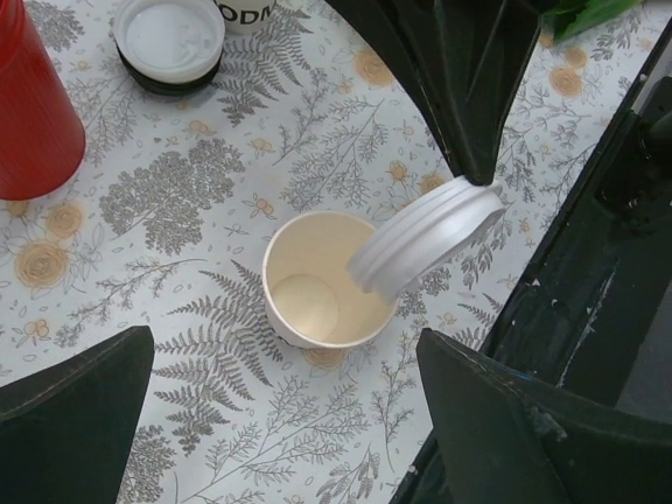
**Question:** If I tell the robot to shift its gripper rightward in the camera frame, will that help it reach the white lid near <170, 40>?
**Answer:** no

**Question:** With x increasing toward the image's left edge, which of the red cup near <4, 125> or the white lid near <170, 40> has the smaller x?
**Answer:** the white lid

